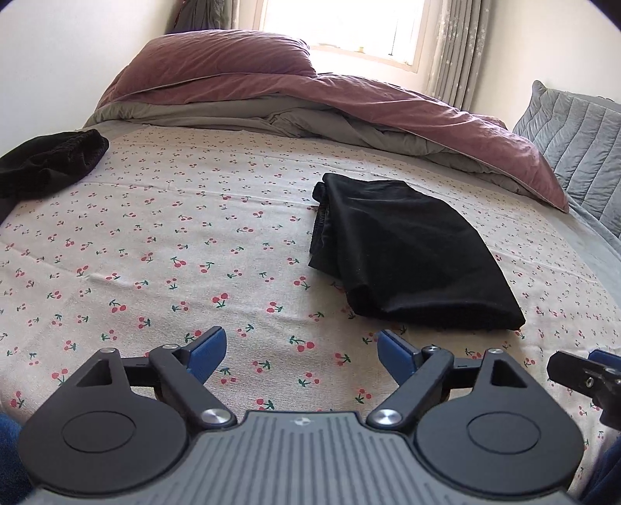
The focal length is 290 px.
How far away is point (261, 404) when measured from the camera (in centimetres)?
16.3

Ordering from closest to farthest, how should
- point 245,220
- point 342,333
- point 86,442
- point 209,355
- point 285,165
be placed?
point 86,442
point 209,355
point 342,333
point 245,220
point 285,165

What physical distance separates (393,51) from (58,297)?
2.72 meters

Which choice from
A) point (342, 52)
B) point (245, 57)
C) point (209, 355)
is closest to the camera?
point (209, 355)

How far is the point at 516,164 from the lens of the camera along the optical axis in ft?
2.31

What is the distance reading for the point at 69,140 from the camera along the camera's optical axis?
0.35 metres

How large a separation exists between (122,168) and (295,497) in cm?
55.2

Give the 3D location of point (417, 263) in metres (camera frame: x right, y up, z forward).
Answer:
(0.113, 0.003, 0.268)

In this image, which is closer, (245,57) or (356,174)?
(356,174)

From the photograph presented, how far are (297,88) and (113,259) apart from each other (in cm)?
63.7

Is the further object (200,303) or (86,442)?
(200,303)

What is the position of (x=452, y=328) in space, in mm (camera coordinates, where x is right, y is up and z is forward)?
(137, -56, 234)

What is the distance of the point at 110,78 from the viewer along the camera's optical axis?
1.17 metres

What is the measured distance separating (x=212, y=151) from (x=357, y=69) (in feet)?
6.90

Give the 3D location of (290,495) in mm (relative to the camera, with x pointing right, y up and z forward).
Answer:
(-2, -38, 37)

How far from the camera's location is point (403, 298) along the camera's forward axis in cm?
22.9

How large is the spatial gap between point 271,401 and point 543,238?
66.7 cm

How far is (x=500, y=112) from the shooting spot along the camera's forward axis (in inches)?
61.12

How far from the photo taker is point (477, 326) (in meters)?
0.23

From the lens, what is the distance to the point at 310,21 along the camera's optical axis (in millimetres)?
1793

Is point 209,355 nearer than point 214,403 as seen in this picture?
No

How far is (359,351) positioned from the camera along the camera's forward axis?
0.21 metres

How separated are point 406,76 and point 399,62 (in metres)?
0.14
